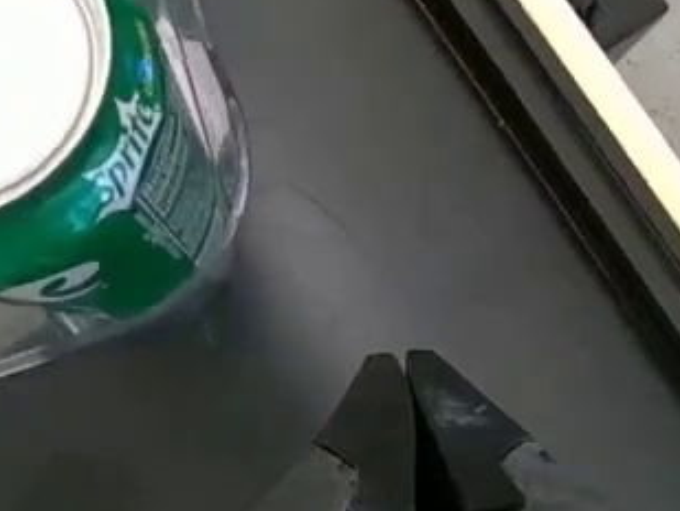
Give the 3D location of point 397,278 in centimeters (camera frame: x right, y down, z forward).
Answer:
(1.9, 0.8, 23.9)

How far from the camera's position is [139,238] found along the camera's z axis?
5.35 inches

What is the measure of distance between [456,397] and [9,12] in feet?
0.300

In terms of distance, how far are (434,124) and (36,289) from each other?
158 mm

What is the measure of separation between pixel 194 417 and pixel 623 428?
14.0 centimetres

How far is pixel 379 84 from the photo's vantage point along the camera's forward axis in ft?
0.823

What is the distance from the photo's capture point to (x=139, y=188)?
0.125m

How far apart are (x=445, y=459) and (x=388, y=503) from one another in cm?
1.1

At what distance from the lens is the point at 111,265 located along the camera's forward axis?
5.33 inches

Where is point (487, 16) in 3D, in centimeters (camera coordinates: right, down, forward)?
(5.0, -8.1, 24.5)

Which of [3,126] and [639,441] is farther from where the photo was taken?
[639,441]

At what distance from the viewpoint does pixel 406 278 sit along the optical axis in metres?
0.240

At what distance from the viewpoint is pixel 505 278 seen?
0.795 feet

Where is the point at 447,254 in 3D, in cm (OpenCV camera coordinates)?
(3.6, 0.0, 24.2)

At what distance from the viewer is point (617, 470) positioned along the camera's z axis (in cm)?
23.2

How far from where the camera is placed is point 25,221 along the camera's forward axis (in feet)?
0.370

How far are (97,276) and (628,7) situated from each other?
0.537 m

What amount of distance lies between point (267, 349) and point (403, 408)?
15.0 centimetres

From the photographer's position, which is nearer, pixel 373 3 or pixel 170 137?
pixel 170 137

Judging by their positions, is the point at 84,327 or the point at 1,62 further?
the point at 84,327

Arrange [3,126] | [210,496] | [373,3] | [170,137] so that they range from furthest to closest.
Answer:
1. [373,3]
2. [210,496]
3. [170,137]
4. [3,126]

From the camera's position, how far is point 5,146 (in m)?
0.109

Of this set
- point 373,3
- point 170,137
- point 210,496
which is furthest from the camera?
point 373,3
